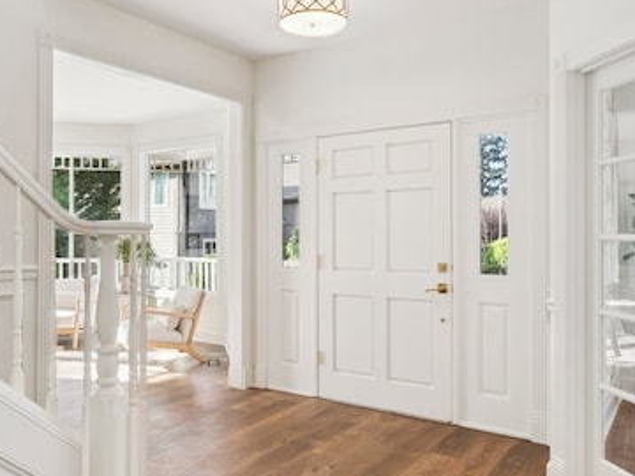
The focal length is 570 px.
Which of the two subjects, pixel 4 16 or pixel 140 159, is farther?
pixel 140 159

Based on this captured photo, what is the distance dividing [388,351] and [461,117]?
1693mm

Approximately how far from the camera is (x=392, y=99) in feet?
13.2

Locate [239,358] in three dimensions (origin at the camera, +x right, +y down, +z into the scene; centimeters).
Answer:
(-65, 99, 463)

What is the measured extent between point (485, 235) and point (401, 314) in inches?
32.1

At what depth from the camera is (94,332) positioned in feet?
6.65

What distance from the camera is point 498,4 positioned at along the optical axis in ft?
11.6

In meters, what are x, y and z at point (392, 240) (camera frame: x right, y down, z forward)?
(0.53, 0.02, 4.06)

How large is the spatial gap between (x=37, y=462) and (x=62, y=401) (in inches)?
103

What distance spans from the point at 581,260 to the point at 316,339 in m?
2.23

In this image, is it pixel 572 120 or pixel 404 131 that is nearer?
pixel 572 120

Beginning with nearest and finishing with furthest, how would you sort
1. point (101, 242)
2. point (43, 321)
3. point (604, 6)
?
point (101, 242), point (604, 6), point (43, 321)

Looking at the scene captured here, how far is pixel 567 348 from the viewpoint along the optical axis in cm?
267

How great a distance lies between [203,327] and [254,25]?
360 centimetres

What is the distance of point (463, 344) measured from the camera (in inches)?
149

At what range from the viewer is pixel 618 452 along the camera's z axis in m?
2.49

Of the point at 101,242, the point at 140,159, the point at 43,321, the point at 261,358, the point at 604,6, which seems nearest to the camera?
the point at 101,242

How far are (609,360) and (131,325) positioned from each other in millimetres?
2051

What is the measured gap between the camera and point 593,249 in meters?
2.64

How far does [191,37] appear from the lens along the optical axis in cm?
408

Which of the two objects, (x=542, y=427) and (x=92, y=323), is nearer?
(x=92, y=323)

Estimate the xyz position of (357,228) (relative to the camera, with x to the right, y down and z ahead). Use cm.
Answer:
(29, -7, 422)

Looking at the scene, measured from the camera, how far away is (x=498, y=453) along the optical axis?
3.28 m
